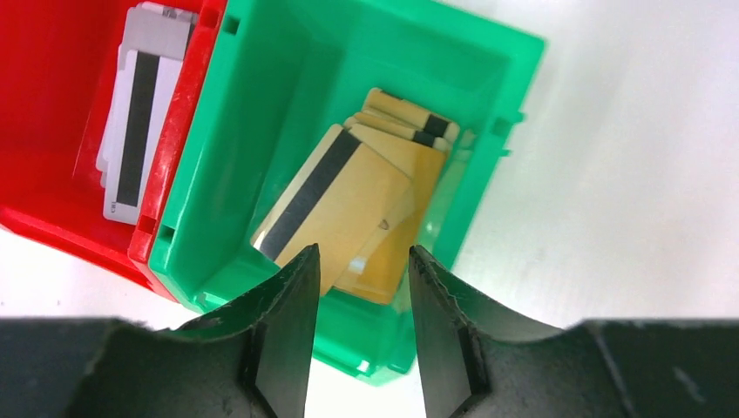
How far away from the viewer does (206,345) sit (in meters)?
0.044

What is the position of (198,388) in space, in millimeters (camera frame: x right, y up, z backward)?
(-22, -23, -49)

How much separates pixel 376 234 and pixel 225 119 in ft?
0.328

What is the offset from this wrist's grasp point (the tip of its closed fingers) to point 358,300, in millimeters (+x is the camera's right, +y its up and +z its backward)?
(-4, -36, -70)

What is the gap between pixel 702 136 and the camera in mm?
205

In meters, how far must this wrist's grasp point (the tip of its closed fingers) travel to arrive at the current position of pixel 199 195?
0.075

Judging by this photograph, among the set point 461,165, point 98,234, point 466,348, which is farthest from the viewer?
point 98,234

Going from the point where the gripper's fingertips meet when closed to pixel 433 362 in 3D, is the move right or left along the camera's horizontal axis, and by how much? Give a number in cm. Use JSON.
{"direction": "right", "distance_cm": 1.7}

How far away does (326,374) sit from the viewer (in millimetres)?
242

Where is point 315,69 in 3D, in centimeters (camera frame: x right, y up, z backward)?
(-2.9, 8.0, -21.2)

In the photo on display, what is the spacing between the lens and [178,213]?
0.517 ft

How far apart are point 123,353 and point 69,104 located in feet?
0.825

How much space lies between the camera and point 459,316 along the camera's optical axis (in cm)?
8.0

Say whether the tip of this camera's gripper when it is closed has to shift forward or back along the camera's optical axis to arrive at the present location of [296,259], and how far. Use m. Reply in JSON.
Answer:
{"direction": "back", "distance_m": 0.024}

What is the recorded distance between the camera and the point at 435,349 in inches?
3.42

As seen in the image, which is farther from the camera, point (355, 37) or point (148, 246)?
point (355, 37)

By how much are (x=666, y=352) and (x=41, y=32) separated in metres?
0.270

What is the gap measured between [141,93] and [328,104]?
10.3cm

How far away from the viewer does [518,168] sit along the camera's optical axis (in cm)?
21.6

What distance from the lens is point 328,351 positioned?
0.198 meters

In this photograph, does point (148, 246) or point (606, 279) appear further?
point (606, 279)

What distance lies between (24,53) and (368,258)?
0.673 feet

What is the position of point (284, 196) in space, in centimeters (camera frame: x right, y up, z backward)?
(-4.7, 0.8, -21.6)

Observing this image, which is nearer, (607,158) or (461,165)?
(461,165)

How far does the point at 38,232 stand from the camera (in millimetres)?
206

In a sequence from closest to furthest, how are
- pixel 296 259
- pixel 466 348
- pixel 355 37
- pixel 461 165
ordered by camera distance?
pixel 466 348, pixel 296 259, pixel 461 165, pixel 355 37

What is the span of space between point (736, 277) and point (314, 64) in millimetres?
266
